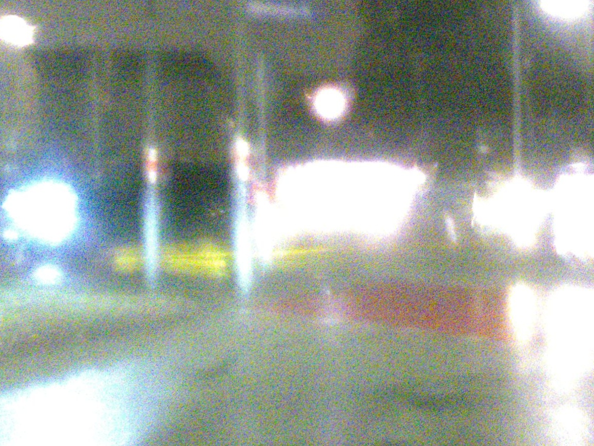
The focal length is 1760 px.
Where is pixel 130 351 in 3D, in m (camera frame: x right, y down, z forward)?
(-1.34, 1.02, 14.08)

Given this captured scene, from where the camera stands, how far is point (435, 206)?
2544 inches

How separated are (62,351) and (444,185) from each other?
5107cm

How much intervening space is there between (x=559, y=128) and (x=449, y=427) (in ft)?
66.4

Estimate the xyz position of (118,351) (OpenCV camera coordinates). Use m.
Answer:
(-1.43, 1.03, 14.14)

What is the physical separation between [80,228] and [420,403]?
17391 mm

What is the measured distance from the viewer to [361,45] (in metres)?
37.6

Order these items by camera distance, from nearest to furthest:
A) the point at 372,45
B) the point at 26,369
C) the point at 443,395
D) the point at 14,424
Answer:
the point at 14,424
the point at 443,395
the point at 26,369
the point at 372,45

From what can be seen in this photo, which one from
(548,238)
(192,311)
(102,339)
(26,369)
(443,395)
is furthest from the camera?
(548,238)

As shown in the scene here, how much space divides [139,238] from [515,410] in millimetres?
17613

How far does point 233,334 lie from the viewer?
15.5 metres

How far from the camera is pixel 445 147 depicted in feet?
211

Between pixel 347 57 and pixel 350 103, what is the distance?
0.99m

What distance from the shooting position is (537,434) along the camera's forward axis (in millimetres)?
9895

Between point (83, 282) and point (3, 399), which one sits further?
point (83, 282)

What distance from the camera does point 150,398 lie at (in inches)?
445

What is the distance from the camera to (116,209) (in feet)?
93.2

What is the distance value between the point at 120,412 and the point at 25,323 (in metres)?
4.38

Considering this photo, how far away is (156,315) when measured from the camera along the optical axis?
658 inches

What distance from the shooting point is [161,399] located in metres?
11.5

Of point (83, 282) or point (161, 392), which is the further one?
point (83, 282)

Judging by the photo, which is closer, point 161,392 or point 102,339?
point 161,392

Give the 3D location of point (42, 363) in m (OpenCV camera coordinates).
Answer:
(-1.92, 1.05, 13.26)
